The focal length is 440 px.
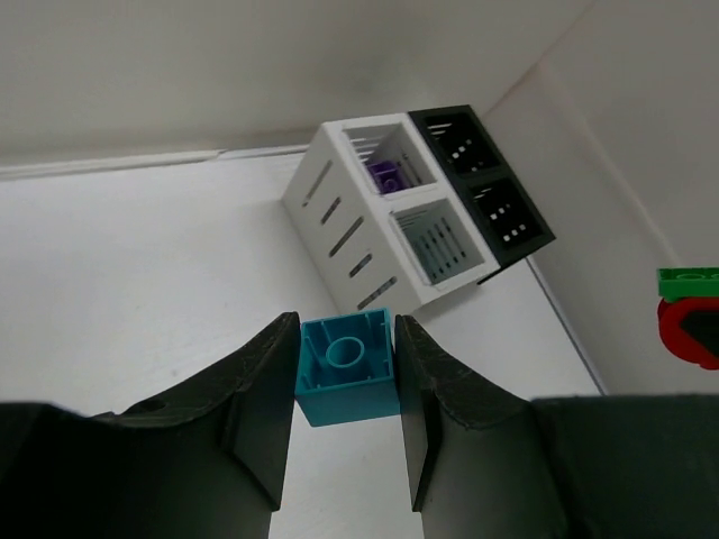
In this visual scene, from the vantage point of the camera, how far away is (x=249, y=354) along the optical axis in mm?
105

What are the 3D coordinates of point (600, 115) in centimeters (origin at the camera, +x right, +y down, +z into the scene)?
(32.2, -21.7, 58.9)

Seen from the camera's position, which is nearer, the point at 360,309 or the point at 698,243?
the point at 360,309

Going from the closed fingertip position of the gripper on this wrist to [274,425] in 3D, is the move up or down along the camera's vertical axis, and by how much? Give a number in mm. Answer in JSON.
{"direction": "down", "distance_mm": 20}

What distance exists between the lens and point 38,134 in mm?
392

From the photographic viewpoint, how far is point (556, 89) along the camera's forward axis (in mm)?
628

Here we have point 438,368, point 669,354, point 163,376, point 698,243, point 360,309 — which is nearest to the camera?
point 438,368

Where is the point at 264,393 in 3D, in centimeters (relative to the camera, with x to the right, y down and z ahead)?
(-2.1, 2.6, 9.5)

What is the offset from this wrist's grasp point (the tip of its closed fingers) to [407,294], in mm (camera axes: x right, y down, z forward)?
(44, 0, 227)

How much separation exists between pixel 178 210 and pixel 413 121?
257 millimetres

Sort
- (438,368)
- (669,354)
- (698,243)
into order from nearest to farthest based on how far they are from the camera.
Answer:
(438,368)
(698,243)
(669,354)

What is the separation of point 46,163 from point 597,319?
0.71 m

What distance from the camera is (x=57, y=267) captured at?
368 millimetres

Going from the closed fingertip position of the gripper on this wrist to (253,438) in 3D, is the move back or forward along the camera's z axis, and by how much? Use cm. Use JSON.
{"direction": "back", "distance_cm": 6.3}

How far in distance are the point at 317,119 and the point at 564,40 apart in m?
0.36

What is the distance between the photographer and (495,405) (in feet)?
0.24

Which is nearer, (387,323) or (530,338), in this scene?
(387,323)

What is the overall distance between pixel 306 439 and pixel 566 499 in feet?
1.31

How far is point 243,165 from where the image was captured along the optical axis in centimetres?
49.5

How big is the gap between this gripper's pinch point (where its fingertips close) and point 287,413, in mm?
38

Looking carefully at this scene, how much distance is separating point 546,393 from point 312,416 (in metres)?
0.50

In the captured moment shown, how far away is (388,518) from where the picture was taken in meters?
0.41

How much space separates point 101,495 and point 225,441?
0.03 m

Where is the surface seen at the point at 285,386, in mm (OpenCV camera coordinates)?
(-21, 30, 120)

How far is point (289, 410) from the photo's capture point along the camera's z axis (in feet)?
0.41

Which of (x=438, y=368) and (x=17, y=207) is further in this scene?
(x=17, y=207)

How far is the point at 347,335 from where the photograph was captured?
0.15 m
